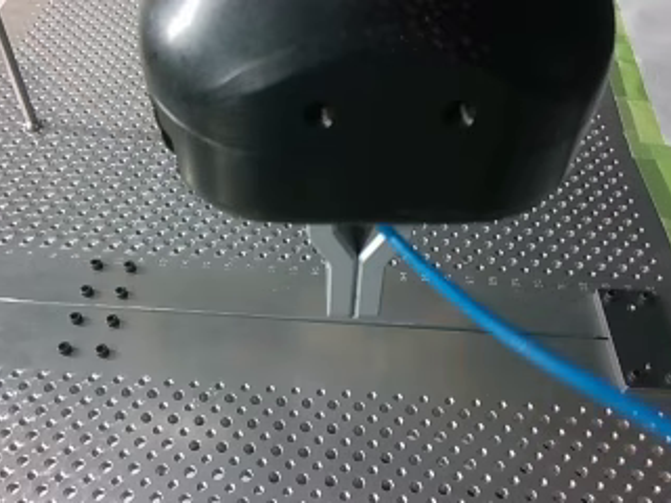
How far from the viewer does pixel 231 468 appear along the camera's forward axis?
448 millimetres

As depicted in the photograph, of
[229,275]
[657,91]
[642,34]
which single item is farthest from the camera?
[642,34]

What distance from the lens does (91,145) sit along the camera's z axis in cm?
67.7

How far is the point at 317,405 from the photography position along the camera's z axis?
1.595ft

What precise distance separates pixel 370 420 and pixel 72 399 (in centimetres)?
22.8

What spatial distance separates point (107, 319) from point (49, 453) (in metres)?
0.119

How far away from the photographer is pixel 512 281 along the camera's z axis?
22.88 inches

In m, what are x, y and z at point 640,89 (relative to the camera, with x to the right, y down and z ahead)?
(0.367, -0.196, 0.796)

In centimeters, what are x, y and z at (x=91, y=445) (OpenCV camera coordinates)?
(-17.8, 14.1, 45.4)

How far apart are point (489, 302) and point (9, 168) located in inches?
19.46

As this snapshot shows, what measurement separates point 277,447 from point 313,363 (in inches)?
2.98

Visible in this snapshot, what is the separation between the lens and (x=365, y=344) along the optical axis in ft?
1.728

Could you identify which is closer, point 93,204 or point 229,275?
point 229,275

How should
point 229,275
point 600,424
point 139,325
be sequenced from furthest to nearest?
1. point 229,275
2. point 139,325
3. point 600,424

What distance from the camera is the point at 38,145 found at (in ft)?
2.208

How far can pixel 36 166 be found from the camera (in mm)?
651

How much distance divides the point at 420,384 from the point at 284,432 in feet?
0.377

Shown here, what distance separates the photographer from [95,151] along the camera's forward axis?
0.671 m

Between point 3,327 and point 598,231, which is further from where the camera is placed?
point 598,231

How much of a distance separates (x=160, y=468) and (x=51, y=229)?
0.885 feet

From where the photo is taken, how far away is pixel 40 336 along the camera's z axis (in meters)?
0.513

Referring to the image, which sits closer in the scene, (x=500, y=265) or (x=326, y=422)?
(x=326, y=422)

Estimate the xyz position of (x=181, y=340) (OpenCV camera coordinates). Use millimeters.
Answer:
(-127, 73, 518)
